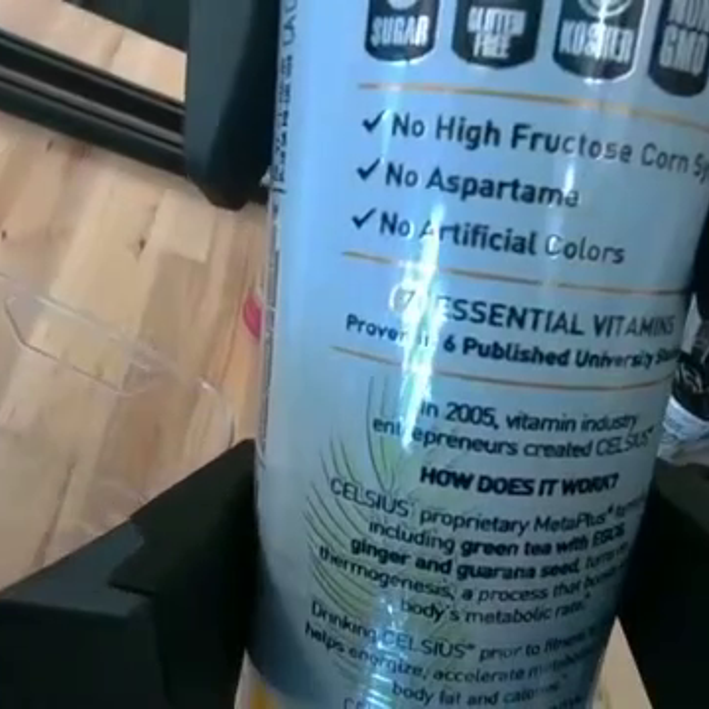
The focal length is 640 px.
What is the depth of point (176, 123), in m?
0.541
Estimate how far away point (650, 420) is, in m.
0.073
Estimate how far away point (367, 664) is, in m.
0.073
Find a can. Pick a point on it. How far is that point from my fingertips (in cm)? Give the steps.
Where the fingertips would meet: at (439, 471), depth ≈ 11.0 cm
Can: at (501, 148), depth ≈ 5.9 cm
Ahead = object depth − fingertip depth = 5.9 − 11.0 = -5.1 cm
Right of the fingertips ≈ 0.1 cm
Down from the fingertips ≈ -3.9 cm
Distance = √(ahead² + right² + down²) = √((-5.1)² + 0.1² + (-3.9)²) = 6.4 cm
